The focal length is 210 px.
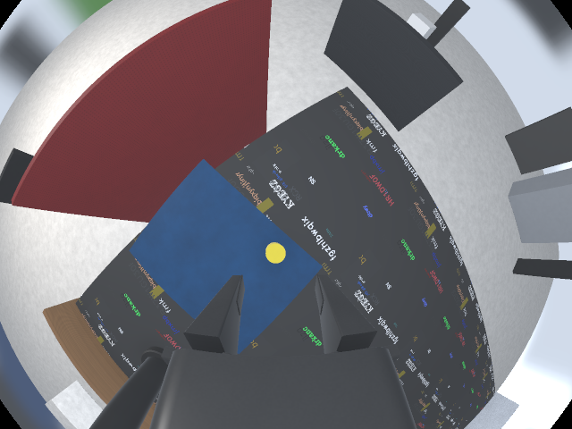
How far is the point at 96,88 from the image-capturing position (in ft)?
0.886

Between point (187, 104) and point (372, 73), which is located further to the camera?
point (372, 73)

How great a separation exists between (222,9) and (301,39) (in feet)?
4.728

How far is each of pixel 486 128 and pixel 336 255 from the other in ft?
8.865

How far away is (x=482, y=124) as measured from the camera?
59.02 inches

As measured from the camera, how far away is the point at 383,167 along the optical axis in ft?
1.344

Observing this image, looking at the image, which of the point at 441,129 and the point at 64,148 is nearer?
the point at 64,148

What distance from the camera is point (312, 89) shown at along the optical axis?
1.297m

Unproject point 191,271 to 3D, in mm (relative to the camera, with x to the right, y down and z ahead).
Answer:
(-174, 105, 355)

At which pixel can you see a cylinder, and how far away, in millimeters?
(275, 252), 332 millimeters

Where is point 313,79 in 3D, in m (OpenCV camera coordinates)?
(0.196, -0.969, 1.307)

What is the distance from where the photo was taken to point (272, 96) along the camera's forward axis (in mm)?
1264

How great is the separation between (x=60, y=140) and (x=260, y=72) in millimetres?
680

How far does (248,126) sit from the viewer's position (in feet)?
3.265

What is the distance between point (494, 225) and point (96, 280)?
2.753 meters

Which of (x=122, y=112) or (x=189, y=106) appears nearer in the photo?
(x=122, y=112)

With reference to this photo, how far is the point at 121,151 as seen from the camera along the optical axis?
50.3 centimetres

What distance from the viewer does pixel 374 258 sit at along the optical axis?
0.391 m
